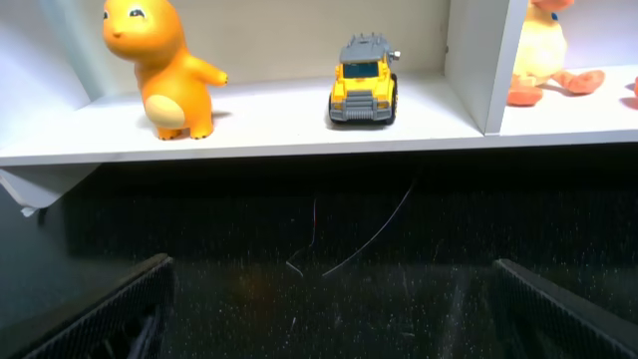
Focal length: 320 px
need width of the yellow toy truck
A rough figure will do. about 6 centimetres
How distant is the orange animal toy seen at (143,31) from the yellow toy truck seen at (362,103)? A rough figure will do. about 20 centimetres
What would a ruler say the yellow toy truck is, lengthwise? A rough figure will do. about 8 centimetres
Give the depth of the yellow toy truck relative to the camera. A rough figure will do. about 29 centimetres
